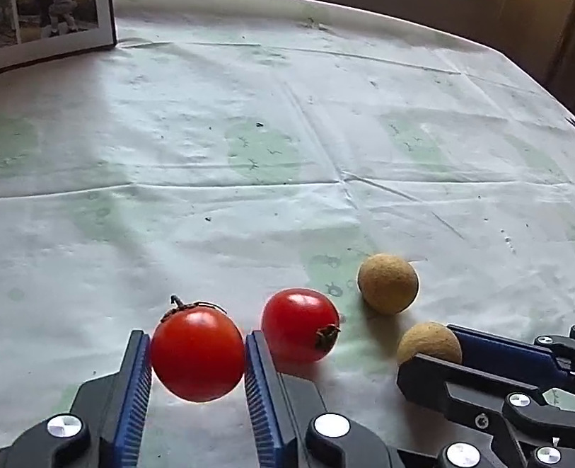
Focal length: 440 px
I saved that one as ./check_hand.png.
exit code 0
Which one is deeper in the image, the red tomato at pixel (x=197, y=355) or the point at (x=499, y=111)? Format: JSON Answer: {"estimate": "point at (x=499, y=111)"}
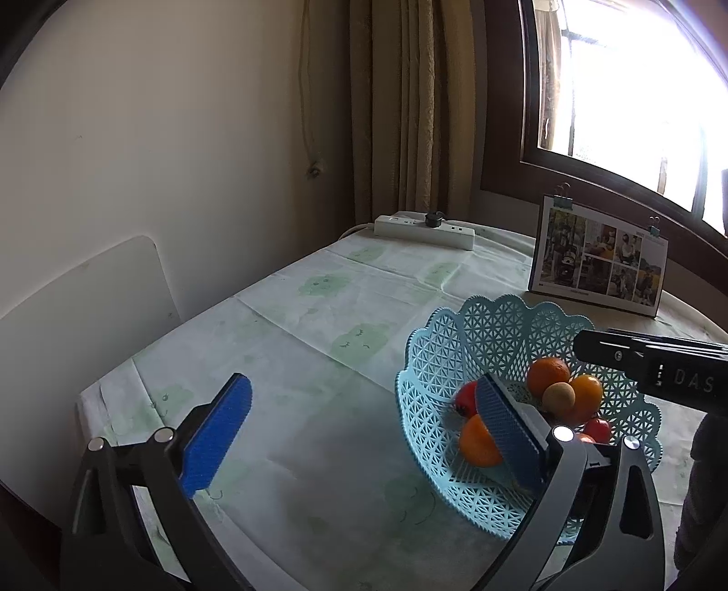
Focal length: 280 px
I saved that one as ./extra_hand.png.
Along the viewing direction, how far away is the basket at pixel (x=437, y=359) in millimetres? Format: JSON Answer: {"estimate_mm": 206}
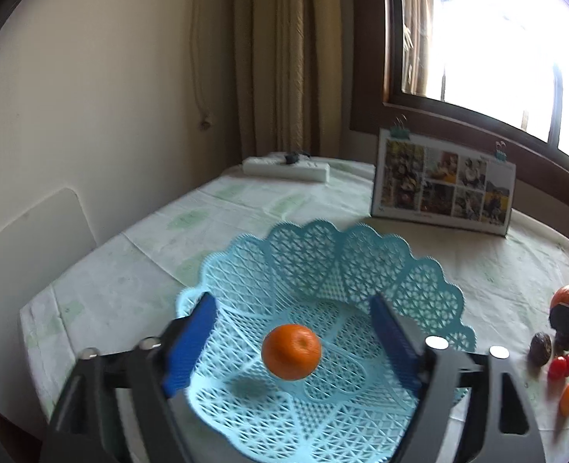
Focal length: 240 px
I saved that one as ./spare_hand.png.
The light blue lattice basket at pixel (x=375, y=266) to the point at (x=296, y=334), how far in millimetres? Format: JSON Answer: {"estimate_mm": 117}
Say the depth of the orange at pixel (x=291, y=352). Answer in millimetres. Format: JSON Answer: {"estimate_mm": 134}
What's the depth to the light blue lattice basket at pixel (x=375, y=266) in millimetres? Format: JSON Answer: {"estimate_mm": 221}
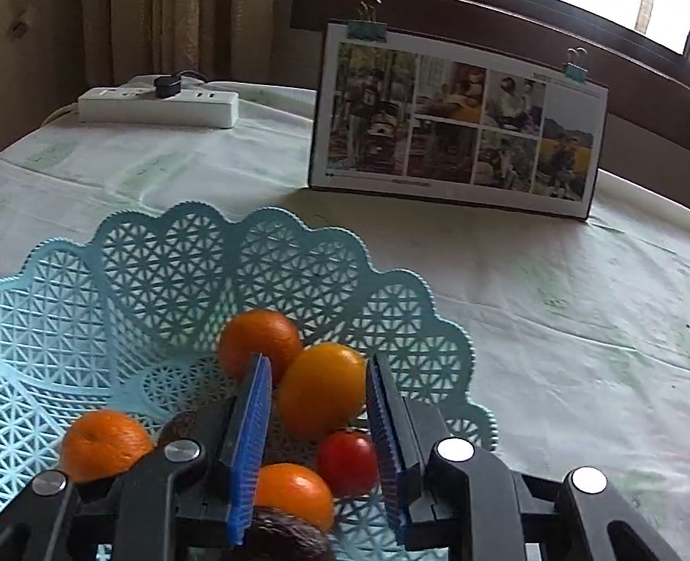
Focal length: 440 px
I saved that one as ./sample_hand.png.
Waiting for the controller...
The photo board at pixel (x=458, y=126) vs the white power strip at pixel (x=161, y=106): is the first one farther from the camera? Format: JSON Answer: {"estimate": false}
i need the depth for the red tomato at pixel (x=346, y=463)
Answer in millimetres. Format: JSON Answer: {"estimate_mm": 156}
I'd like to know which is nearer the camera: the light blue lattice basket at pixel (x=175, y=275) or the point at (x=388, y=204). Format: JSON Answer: {"estimate": "light blue lattice basket at pixel (x=175, y=275)"}
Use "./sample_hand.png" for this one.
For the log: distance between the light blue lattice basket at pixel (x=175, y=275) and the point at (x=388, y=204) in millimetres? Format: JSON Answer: {"estimate_mm": 202}
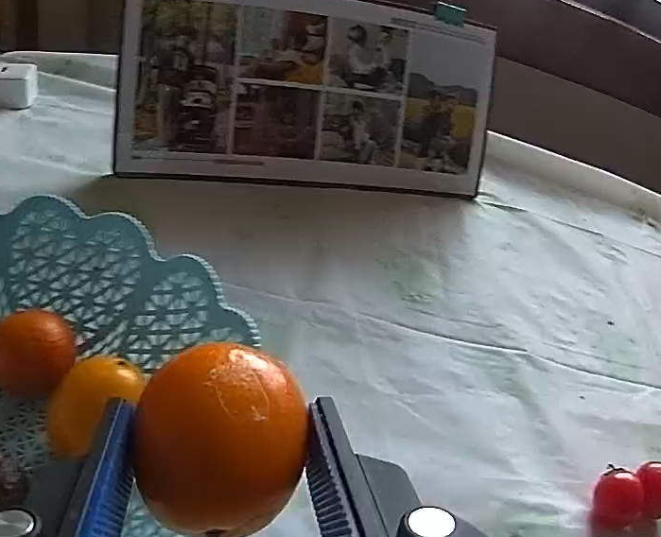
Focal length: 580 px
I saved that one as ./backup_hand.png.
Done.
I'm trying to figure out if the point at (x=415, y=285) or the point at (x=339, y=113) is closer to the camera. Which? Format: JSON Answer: {"estimate": "point at (x=415, y=285)"}
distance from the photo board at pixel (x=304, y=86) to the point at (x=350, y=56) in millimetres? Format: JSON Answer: {"estimate_mm": 42}
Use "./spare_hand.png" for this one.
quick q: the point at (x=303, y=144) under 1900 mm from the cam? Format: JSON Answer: {"estimate": true}
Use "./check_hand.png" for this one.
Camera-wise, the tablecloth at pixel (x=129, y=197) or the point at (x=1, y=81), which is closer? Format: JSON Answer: {"estimate": "tablecloth at pixel (x=129, y=197)"}
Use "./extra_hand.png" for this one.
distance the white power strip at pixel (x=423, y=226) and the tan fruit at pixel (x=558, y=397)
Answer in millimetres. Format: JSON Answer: {"estimate_mm": 387}
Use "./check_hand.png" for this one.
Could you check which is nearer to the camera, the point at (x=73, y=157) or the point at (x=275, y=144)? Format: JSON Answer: {"estimate": "point at (x=73, y=157)"}
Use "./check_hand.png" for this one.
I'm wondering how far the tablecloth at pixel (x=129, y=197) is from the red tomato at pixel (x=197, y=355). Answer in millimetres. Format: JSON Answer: {"estimate_mm": 118}
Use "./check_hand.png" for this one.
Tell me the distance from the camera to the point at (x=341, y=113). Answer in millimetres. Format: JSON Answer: {"estimate_mm": 311}
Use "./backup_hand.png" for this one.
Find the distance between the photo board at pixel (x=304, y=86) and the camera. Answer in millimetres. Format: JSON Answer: {"estimate_mm": 402}
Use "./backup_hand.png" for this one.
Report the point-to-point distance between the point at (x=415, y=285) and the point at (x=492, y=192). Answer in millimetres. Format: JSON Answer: {"estimate_mm": 184}
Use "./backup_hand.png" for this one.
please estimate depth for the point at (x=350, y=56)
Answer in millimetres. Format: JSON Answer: {"estimate_mm": 406}
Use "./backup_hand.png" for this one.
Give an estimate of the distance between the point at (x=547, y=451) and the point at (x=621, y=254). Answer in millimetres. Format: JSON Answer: {"estimate_mm": 269}
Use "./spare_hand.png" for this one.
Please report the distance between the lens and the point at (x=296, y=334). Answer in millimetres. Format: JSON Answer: {"estimate_mm": 144}
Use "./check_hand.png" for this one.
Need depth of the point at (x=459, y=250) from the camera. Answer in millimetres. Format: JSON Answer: {"estimate_mm": 234}
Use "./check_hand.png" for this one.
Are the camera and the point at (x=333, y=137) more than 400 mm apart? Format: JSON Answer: {"estimate": false}
